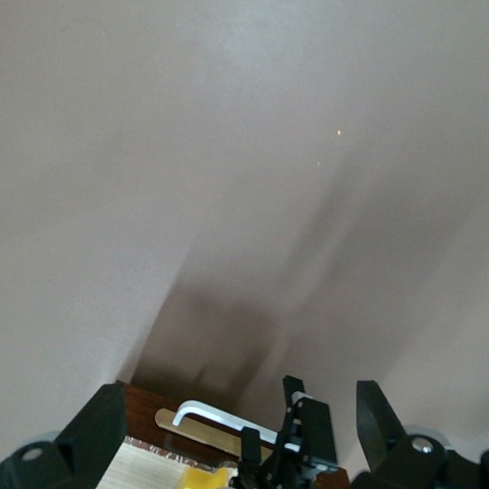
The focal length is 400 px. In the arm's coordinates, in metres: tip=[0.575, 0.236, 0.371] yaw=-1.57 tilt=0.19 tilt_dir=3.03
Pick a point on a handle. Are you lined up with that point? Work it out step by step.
Handle: at (209, 414)
Spot straight below the gripper: (262, 205)
Offset right in the image: about -0.059 m
Offset up in the image: about -0.209 m
Image right, in the arm's axes = (cos(yaw), sin(yaw)) = (cos(-1.57), sin(-1.57)) = (0.001, -1.000)
Image up, in the arm's axes = (-sin(yaw), cos(yaw)) = (1.000, 0.001)
Move = offset right * image right + offset up * image up = -0.059 * (0.001, -1.000) + (-0.209) * (1.000, 0.001) = (-0.209, 0.059) m
Goal = tip + move = (0.575, 0.236) + (-0.209, 0.059) = (0.366, 0.295) m
Distance to move = sqrt((-0.209)^2 + 0.059^2) = 0.217 m
Lined up (within 0.02 m)? 0.217 >= 0.02, so no
